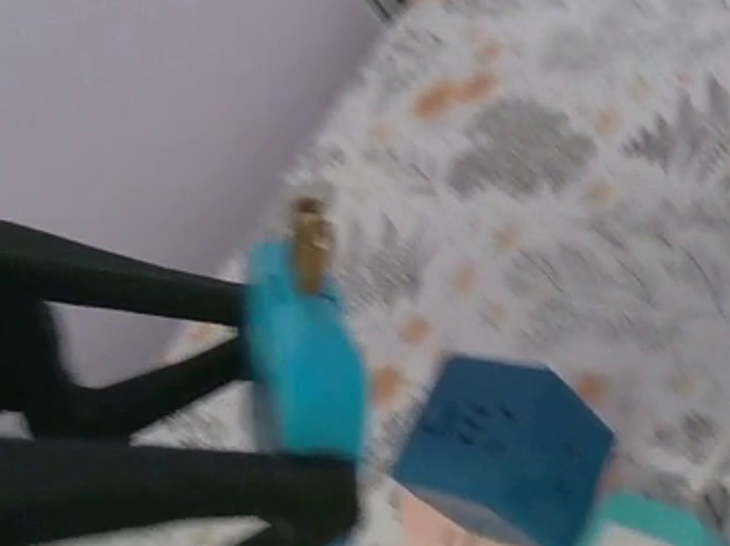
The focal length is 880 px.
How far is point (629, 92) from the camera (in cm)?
54.5
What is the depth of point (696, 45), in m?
0.54
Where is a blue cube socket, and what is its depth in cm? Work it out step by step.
Pixel: (506, 449)
Edges: (422, 407), (594, 492)
Apparent span = sqrt((594 - 422)^2 + (492 - 407)^2) = 192 px
Actual span: about 7.8 cm
Distance from the camera = focal length * actual span / apparent span = 880 * 7.8 / 192 = 35.8 cm
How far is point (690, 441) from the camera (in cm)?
38.9
